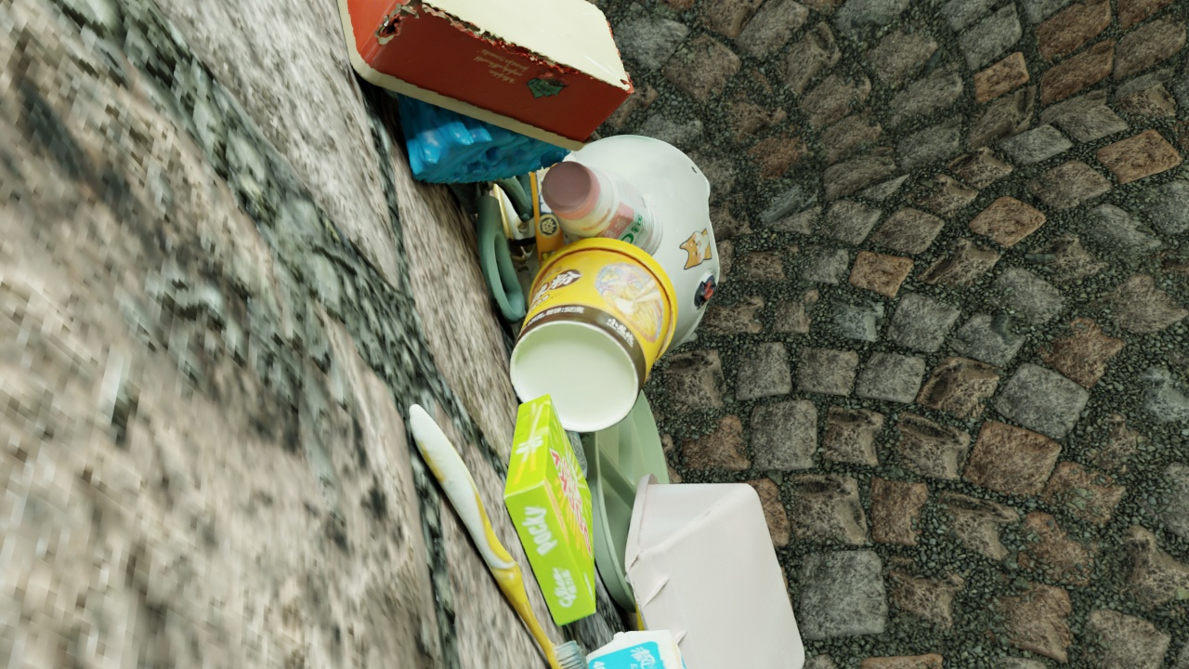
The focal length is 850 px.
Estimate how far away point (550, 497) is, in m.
0.518
